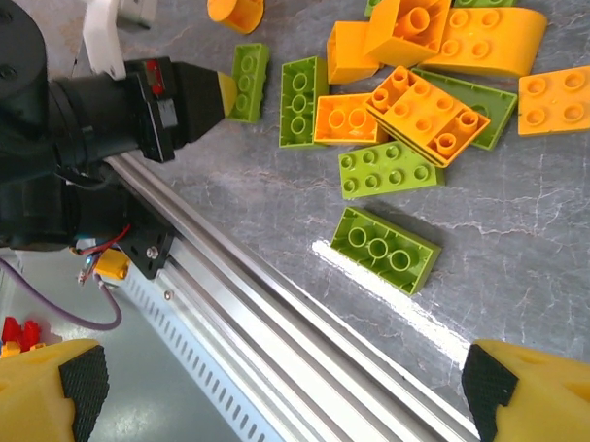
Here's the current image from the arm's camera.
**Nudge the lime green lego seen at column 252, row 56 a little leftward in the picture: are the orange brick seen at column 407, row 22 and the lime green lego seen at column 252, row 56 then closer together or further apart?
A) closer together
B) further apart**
B

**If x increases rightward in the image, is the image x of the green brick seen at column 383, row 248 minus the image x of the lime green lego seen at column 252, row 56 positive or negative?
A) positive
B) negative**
A

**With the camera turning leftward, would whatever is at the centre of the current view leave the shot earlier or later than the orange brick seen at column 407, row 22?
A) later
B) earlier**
A

